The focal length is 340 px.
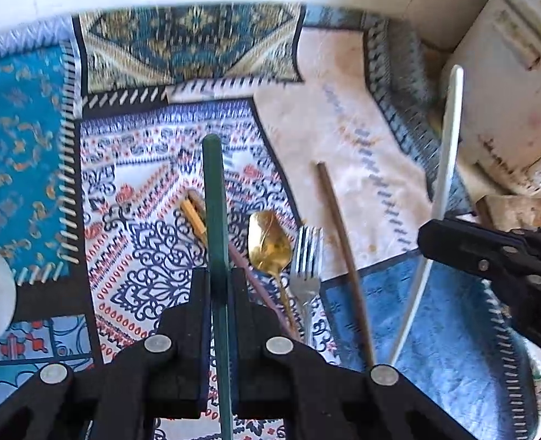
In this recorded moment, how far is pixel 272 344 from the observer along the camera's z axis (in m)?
0.081

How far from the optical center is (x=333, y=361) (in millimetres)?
237

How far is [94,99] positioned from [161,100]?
66 mm

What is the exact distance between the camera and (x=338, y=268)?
27.2 cm

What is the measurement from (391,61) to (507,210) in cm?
23.9

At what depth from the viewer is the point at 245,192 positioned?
274mm

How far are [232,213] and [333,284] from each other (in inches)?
3.88

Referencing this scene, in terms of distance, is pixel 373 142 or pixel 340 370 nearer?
pixel 340 370

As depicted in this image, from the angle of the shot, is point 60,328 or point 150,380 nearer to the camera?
point 150,380

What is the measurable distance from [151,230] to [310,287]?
5.02 inches

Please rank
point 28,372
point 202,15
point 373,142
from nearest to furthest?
point 28,372
point 202,15
point 373,142

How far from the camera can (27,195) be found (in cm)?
21.7

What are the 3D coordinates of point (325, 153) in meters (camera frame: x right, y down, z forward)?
(0.054, -0.063, 0.317)

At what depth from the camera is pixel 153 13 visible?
0.264 metres

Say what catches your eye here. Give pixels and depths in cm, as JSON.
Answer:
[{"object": "gold spoon", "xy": [268, 249], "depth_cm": 25.0}]

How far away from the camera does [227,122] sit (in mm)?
303

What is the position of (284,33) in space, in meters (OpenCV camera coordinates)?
(0.021, -0.207, 0.338)

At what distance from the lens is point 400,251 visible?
0.298m
